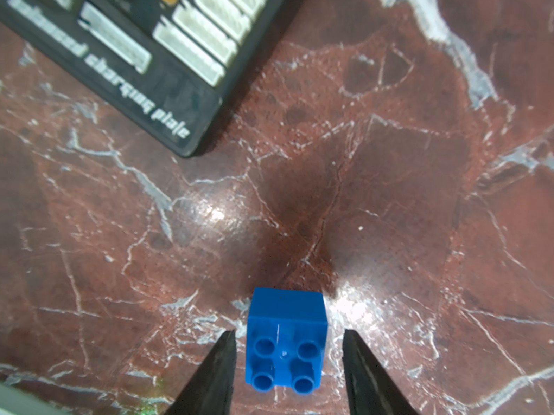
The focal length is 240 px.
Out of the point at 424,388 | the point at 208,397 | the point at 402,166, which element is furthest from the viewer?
the point at 424,388

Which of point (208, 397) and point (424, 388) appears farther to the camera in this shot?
point (424, 388)

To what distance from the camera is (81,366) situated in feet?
0.42

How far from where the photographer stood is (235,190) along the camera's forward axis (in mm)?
98

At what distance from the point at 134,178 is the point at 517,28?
149mm

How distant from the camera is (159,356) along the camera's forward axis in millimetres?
124

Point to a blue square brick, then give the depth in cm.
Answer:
[286, 347], 9.1 cm

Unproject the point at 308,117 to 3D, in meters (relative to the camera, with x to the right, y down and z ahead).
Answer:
(0.012, -0.032, 0.089)

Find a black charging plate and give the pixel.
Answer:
[108,69]

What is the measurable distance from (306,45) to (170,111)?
0.167 feet

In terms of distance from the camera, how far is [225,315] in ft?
0.38

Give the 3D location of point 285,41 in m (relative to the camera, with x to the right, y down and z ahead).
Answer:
(0.003, -0.054, 0.082)

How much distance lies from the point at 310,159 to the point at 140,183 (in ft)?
0.23

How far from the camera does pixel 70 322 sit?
121 mm

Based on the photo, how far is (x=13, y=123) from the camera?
0.10 metres

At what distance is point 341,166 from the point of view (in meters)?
0.09

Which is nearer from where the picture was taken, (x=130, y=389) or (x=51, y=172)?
(x=51, y=172)

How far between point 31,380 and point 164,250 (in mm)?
110

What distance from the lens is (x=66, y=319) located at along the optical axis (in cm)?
12.0
